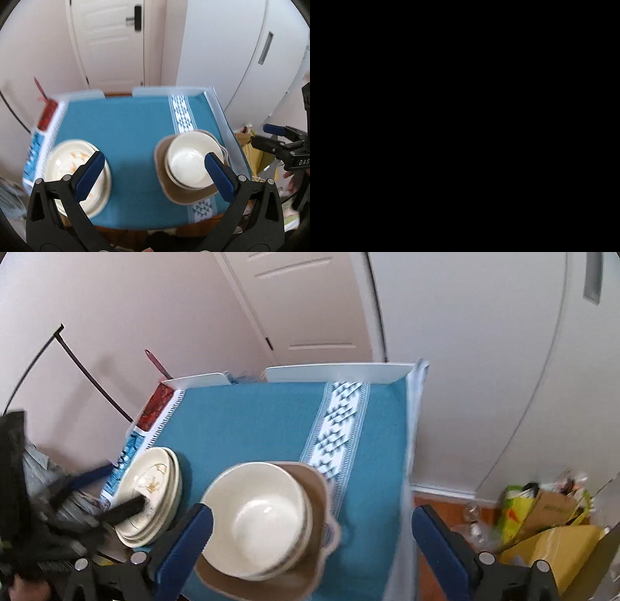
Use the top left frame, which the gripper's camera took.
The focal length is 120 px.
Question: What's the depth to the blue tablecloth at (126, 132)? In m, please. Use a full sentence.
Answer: The z-distance from the camera to the blue tablecloth at (126, 132) is 0.348 m.

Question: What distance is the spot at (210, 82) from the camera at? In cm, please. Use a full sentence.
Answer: Measured from the camera, the spot at (210, 82) is 48.1 cm away.

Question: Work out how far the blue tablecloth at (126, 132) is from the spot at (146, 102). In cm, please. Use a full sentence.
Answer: The straight-line distance between the blue tablecloth at (126, 132) and the spot at (146, 102) is 13.7 cm.

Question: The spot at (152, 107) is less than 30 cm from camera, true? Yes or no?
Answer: No.

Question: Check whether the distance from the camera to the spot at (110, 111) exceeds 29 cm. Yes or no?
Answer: Yes.

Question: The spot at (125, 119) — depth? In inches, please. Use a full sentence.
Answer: The estimated depth of the spot at (125, 119) from the camera is 14.8 in.

